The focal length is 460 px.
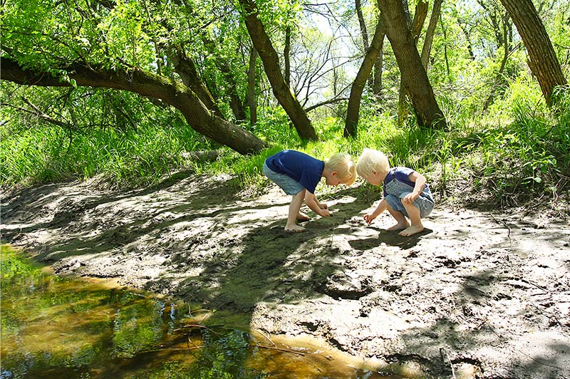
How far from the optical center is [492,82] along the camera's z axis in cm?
828

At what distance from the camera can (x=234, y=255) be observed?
4559 mm

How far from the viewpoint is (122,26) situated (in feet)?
21.8

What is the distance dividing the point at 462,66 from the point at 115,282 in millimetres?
20661

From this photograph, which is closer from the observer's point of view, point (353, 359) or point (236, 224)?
point (353, 359)

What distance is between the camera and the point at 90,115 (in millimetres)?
11805

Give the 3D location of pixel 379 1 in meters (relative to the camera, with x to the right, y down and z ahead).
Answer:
(1.36, -2.70, 6.55)

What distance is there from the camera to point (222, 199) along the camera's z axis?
6816 mm

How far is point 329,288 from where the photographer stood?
3578mm

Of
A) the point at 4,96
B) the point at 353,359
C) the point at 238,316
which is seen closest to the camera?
the point at 353,359

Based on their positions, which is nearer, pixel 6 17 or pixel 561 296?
pixel 561 296

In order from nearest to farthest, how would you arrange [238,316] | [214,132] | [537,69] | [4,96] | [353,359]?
[353,359]
[238,316]
[537,69]
[214,132]
[4,96]

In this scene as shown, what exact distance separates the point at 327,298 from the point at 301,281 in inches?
13.6

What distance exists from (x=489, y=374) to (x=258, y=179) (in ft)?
15.9

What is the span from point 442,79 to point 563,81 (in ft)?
39.3

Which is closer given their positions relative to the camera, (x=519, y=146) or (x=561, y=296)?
(x=561, y=296)

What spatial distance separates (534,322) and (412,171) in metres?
1.83

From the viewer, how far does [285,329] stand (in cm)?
320

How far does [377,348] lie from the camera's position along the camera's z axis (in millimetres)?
2838

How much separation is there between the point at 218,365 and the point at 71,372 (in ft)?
2.94

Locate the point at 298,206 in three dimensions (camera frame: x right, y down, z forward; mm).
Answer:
(146, 176, 4793)

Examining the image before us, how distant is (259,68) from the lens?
13.9m

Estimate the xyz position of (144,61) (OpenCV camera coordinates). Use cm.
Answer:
(-239, -218, 778)
